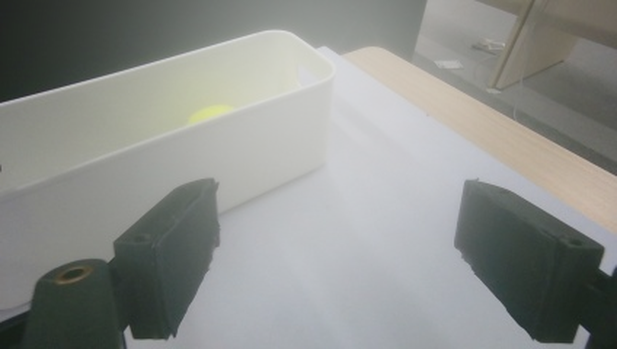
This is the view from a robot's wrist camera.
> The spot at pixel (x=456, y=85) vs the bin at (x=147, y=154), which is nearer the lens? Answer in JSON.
{"estimate": "bin at (x=147, y=154)"}
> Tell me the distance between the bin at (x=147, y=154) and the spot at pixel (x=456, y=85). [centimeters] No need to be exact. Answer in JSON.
{"estimate_cm": 168}
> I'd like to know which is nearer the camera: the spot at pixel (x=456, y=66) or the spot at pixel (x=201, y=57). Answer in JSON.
{"estimate": "spot at pixel (x=201, y=57)"}
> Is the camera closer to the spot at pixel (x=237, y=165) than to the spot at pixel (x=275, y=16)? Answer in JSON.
{"estimate": true}
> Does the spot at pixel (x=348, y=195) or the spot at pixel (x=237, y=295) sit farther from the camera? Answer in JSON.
{"estimate": "spot at pixel (x=348, y=195)"}
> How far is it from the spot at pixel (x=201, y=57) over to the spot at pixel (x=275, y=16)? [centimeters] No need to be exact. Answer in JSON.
{"estimate_cm": 105}
